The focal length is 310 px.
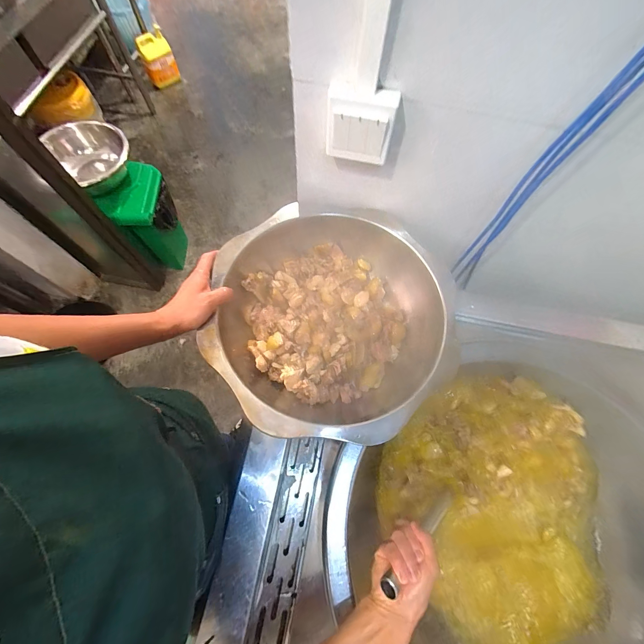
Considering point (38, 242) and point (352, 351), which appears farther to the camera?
point (38, 242)

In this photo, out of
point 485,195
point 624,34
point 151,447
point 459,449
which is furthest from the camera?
point 459,449

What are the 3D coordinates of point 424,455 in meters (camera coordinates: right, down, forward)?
(0.185, 0.240, 0.552)

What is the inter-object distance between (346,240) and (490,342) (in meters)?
0.323

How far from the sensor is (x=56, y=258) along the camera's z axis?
1.349 meters

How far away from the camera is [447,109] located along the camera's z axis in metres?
0.374

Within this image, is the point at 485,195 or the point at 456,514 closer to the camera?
the point at 485,195

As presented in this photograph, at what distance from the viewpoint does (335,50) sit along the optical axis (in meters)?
0.352

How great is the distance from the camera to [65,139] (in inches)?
47.12

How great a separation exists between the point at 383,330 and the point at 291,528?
356 millimetres

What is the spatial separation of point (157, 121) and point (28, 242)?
50.54 inches

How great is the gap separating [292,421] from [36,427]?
26.3cm

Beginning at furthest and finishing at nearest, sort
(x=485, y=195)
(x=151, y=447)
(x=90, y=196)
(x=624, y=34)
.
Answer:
1. (x=90, y=196)
2. (x=485, y=195)
3. (x=624, y=34)
4. (x=151, y=447)

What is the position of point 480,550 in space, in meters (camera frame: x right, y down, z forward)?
(0.279, 0.403, 0.542)

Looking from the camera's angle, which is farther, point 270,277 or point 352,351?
point 270,277

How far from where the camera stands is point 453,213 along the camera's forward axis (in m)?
0.507

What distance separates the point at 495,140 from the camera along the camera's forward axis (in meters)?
0.395

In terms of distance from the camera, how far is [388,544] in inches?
15.71

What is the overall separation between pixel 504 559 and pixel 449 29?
2.503ft

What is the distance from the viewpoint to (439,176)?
461mm

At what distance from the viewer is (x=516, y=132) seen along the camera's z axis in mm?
380

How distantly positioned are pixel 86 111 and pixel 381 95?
2028 millimetres

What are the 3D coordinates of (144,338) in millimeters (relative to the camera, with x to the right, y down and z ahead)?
(-244, 22, 423)
